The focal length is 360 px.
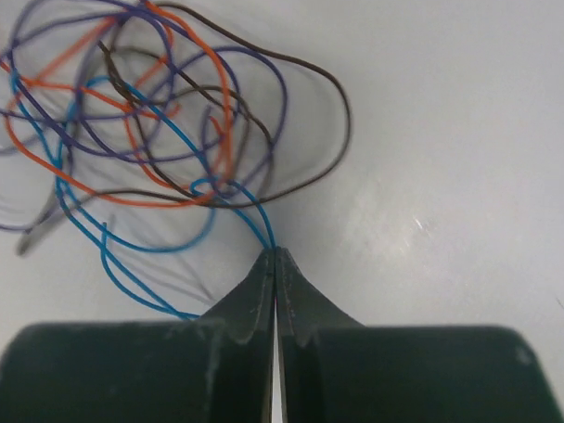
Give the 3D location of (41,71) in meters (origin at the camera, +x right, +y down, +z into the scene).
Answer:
(-0.097, -0.057, 0.144)

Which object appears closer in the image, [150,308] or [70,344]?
[70,344]

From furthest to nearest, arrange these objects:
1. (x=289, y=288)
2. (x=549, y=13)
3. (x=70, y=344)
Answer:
(x=549, y=13) → (x=289, y=288) → (x=70, y=344)

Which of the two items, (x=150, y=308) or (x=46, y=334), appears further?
(x=150, y=308)

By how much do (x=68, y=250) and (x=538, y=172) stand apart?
0.199 metres

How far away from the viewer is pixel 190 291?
15.6 centimetres

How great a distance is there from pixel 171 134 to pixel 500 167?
0.441 ft

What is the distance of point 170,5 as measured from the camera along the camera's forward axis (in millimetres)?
140

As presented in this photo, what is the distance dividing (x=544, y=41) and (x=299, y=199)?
113 mm

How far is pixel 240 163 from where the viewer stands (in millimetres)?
148

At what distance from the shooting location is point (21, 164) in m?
0.150

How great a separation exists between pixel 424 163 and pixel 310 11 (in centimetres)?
7.5

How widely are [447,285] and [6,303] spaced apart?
193 millimetres

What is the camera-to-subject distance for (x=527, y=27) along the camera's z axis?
0.139 meters

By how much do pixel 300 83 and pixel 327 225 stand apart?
0.192ft

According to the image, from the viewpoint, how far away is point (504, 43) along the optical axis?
5.52 inches

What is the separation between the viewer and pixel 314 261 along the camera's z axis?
0.153m

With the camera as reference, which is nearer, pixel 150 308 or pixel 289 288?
pixel 289 288

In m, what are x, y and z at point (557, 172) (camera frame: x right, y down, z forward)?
(0.112, -0.016, 0.146)

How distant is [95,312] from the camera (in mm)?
158

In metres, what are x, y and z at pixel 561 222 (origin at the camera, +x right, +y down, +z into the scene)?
(0.115, 0.004, 0.149)

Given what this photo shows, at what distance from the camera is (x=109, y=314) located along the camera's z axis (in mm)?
158

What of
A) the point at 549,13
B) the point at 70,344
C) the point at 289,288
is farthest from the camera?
the point at 549,13
